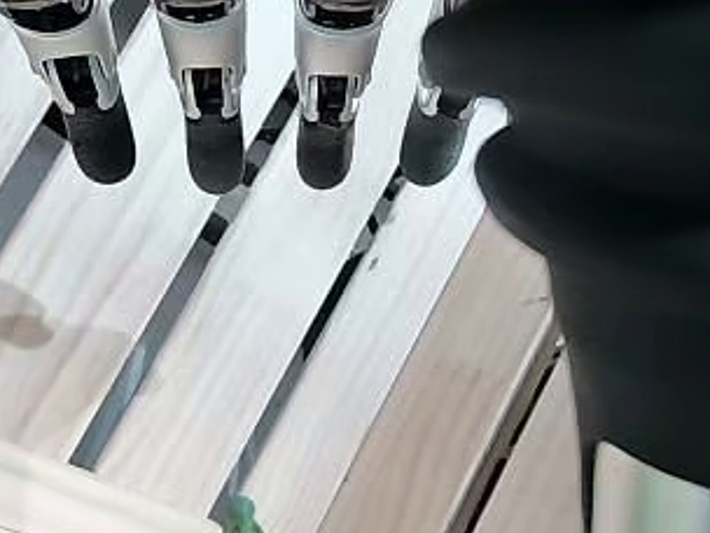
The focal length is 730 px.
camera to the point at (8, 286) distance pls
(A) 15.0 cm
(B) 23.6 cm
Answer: B
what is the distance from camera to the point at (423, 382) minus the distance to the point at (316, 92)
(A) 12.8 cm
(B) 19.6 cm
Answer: B
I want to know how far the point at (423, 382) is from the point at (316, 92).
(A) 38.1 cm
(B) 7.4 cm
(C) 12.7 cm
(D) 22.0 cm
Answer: D
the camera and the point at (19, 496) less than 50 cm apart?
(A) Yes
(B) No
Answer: A
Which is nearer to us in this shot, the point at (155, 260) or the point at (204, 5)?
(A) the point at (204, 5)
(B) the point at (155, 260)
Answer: A
